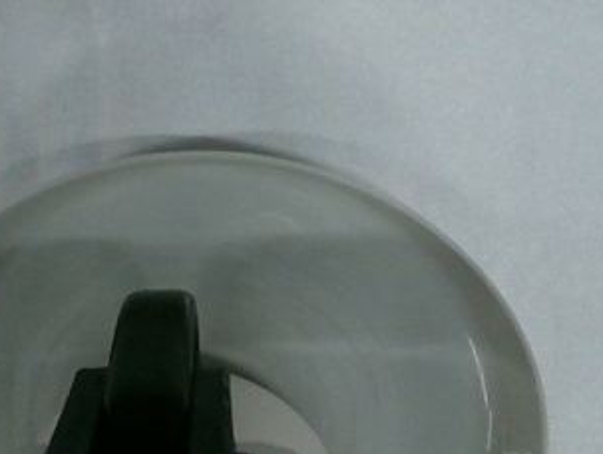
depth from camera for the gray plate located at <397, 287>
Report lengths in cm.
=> 21.2
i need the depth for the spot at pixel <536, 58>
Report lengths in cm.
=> 19.5
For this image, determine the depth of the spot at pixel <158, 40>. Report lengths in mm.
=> 184
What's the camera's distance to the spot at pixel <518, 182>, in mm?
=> 208
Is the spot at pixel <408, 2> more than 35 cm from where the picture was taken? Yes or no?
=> no
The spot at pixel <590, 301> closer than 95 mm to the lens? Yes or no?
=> no
